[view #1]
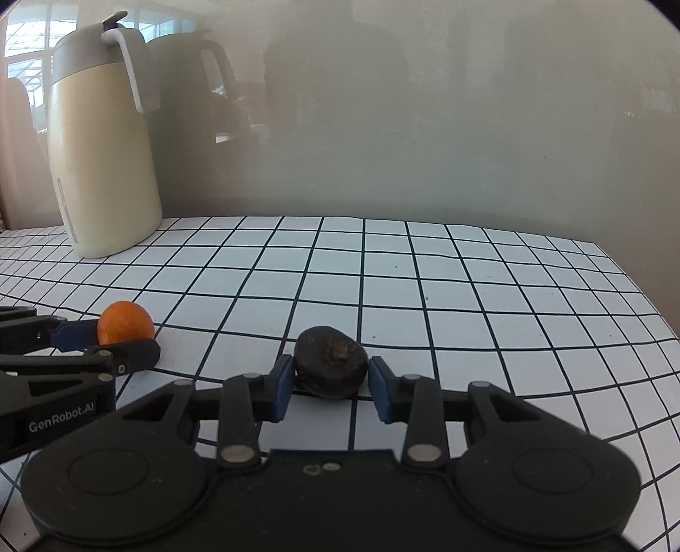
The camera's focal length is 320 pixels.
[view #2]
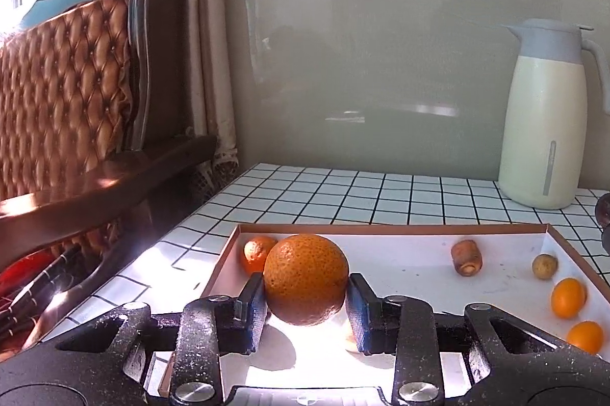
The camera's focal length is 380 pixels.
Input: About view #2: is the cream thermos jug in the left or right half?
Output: Right.
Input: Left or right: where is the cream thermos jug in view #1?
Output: Left.
